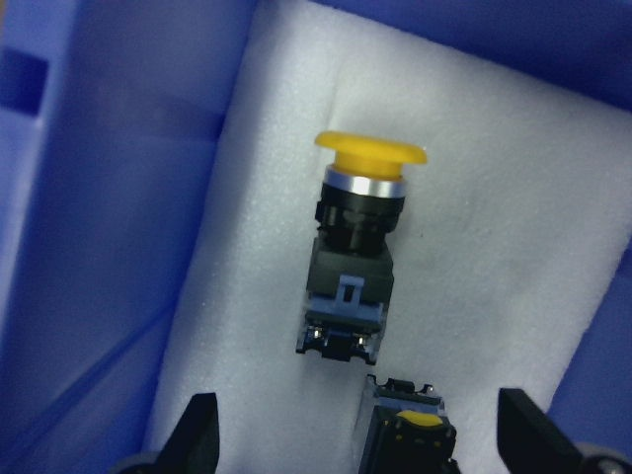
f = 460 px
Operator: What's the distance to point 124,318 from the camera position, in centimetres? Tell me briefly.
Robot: The camera is 14.7 centimetres from point 124,318.
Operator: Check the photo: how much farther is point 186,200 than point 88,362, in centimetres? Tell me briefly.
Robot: Point 186,200 sits 3.8 centimetres further back.
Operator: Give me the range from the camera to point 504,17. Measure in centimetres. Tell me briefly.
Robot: I'd estimate 16.0 centimetres.
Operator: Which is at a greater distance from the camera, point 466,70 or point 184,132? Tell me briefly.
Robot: I think point 466,70.
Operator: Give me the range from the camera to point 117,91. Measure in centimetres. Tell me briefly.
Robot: Close to 10.0 centimetres.
